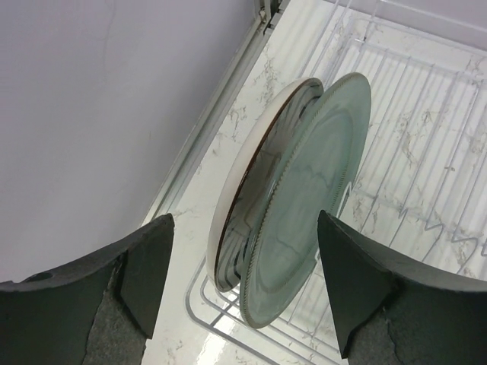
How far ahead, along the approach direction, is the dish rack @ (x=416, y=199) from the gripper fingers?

132 millimetres

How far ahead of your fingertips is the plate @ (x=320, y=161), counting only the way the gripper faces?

95 millimetres

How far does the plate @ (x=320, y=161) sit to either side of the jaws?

right by 64 millimetres

